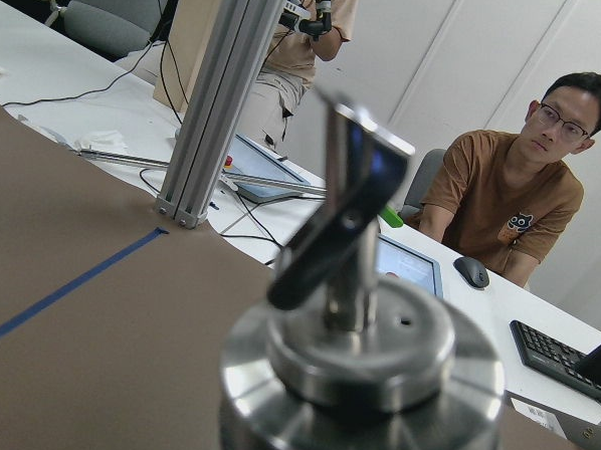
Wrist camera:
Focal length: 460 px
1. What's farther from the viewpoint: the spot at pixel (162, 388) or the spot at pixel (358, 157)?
the spot at pixel (162, 388)
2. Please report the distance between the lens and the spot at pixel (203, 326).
50.5cm
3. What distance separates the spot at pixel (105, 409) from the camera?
38.2cm
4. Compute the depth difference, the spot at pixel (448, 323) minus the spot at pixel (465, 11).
-197.1cm
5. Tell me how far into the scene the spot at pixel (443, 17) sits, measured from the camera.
218.0cm
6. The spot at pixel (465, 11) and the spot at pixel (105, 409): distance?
229.2cm
